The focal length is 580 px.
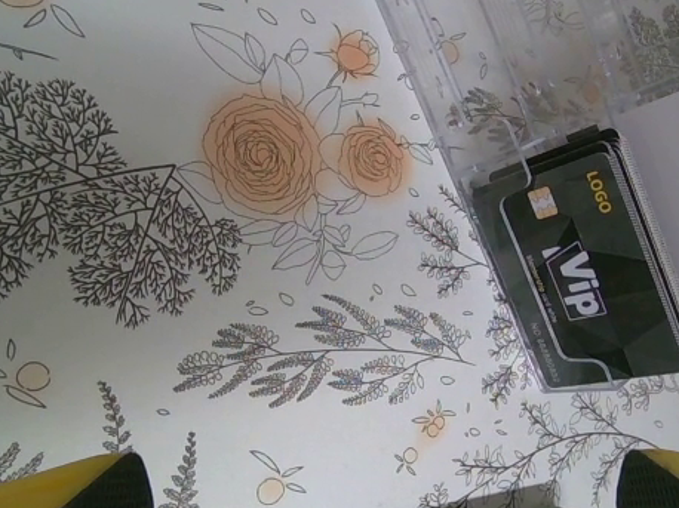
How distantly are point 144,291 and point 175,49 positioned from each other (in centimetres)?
7.3

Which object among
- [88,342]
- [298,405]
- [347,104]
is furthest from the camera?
[347,104]

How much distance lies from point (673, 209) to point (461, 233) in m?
0.077

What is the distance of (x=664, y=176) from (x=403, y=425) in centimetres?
12.9

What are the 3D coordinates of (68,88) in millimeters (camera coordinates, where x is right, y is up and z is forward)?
(-73, 45, 161)

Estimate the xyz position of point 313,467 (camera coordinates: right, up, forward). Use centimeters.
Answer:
(-0.8, -6.7, 18.1)

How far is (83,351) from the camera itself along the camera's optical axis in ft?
0.504

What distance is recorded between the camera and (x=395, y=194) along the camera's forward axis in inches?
8.31

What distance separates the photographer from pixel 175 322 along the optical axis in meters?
0.166

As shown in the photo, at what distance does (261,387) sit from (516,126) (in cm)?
15.8

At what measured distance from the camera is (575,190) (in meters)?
0.201

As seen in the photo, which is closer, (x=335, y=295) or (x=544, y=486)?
(x=335, y=295)

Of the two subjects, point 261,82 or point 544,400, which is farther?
point 544,400

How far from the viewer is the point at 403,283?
0.682 ft

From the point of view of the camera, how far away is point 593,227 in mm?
201

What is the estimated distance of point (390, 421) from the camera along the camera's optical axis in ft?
0.647

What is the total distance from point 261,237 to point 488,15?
0.149 m

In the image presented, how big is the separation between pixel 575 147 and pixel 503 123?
0.050 meters

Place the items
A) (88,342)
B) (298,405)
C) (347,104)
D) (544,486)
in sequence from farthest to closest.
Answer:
(544,486) > (347,104) > (298,405) > (88,342)

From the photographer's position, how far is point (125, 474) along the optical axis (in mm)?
86

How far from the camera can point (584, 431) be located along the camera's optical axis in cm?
24.6

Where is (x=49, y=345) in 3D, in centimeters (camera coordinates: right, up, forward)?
(-7.4, -2.3, 15.0)

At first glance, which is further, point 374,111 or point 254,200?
point 374,111
